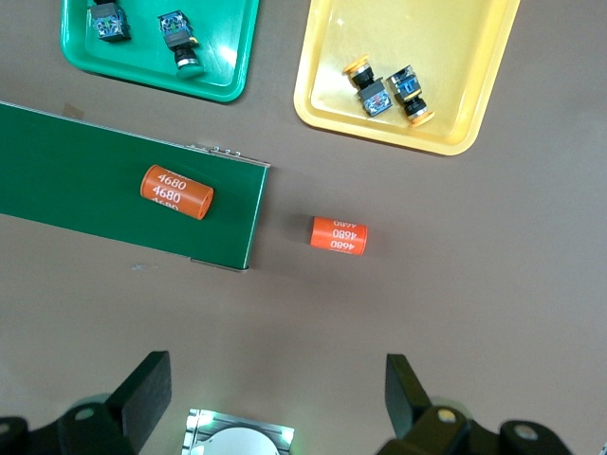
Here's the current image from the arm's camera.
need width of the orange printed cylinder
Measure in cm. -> 4.4
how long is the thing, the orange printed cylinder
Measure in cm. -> 9.3
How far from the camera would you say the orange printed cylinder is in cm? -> 48.0
